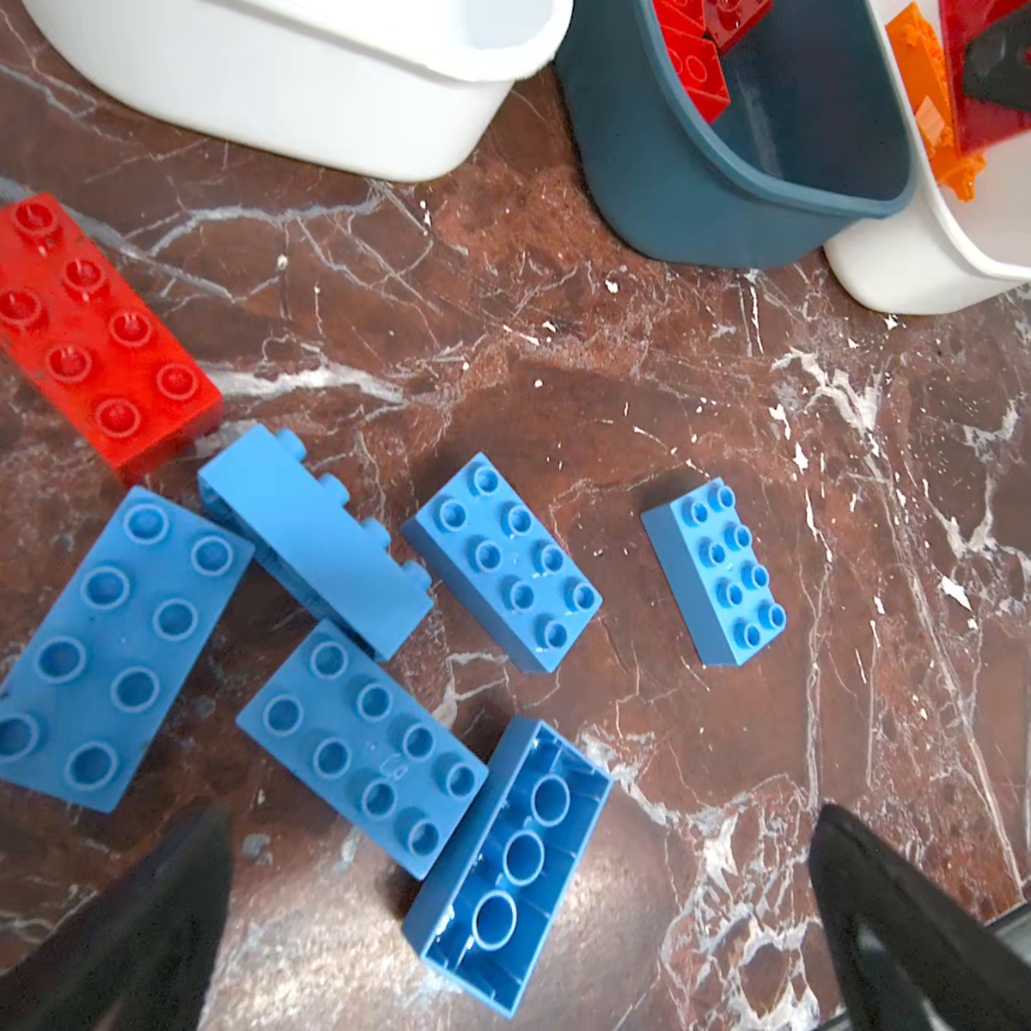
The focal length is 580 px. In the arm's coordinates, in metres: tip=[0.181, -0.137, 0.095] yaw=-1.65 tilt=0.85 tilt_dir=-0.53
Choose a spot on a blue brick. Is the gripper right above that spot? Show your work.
Blue brick: at (61, 735)
Spot straight below the gripper: (398, 786)
Offset right in the image: about -0.075 m
Offset up in the image: about 0.014 m
Image right, in the arm's axes = (cos(yaw), sin(yaw)) = (cos(-1.65), sin(-1.65)) = (-0.079, -0.997)
Image up, in the arm's axes = (-sin(yaw), cos(yaw)) = (0.997, -0.079)
Move = offset right * image right + offset up * image up = -0.075 * (-0.079, -0.997) + 0.014 * (0.997, -0.079) = (0.020, 0.074) m
Target = tip + move = (0.181, -0.137) + (0.020, 0.074) = (0.201, -0.063) m
Length of the move = sqrt(0.020^2 + 0.074^2) = 0.077 m
Lined up (within 0.02 m)? 0.077 >= 0.02, so no
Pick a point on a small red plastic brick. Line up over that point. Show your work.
Small red plastic brick: at (15, 263)
Spot straight below the gripper: (398, 786)
Offset right in the image: about -0.102 m
Offset up in the image: about 0.118 m
Image right, in the arm's axes = (cos(yaw), sin(yaw)) = (cos(-1.65), sin(-1.65)) = (-0.079, -0.997)
Image up, in the arm's axes = (-sin(yaw), cos(yaw)) = (0.997, -0.079)
Move = offset right * image right + offset up * image up = -0.102 * (-0.079, -0.997) + 0.118 * (0.997, -0.079) = (0.126, 0.092) m
Target = tip + move = (0.181, -0.137) + (0.126, 0.092) = (0.307, -0.045) m
Length of the move = sqrt(0.126^2 + 0.092^2) = 0.156 m
Lined up before the move (within 0.02 m)? 0.156 >= 0.02, so no
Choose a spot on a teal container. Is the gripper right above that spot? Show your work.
Teal container: at (742, 191)
Spot straight below the gripper: (398, 786)
Offset right in the image: about 0.106 m
Offset up in the image: about 0.188 m
Image right, in the arm's axes = (cos(yaw), sin(yaw)) = (cos(-1.65), sin(-1.65)) = (-0.079, -0.997)
Image up, in the arm's axes = (-sin(yaw), cos(yaw)) = (0.997, -0.079)
Move = offset right * image right + offset up * image up = 0.106 * (-0.079, -0.997) + 0.188 * (0.997, -0.079) = (0.179, -0.121) m
Target = tip + move = (0.181, -0.137) + (0.179, -0.121) = (0.360, -0.258) m
Length of the move = sqrt(0.179^2 + (-0.121)^2) = 0.216 m
Lined up (within 0.02 m)? 0.216 >= 0.02, so no
